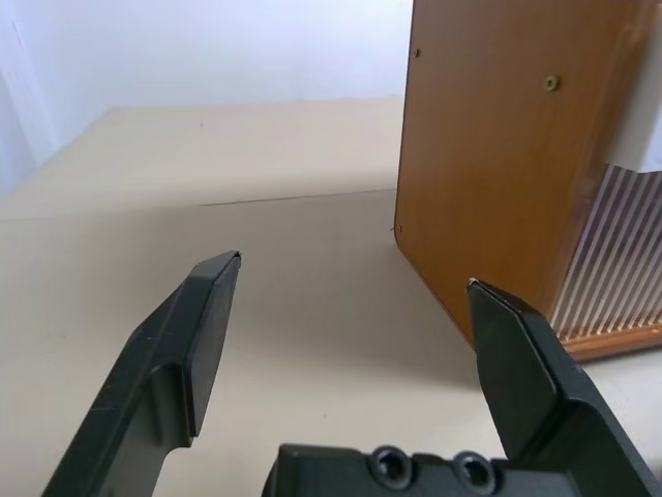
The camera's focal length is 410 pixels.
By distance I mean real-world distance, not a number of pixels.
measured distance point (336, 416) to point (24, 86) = 733 millimeters
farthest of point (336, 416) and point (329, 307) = Point (329, 307)
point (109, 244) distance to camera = 293 millimeters
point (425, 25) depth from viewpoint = 212 millimeters
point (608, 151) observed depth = 127 millimeters
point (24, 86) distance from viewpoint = 621 millimeters
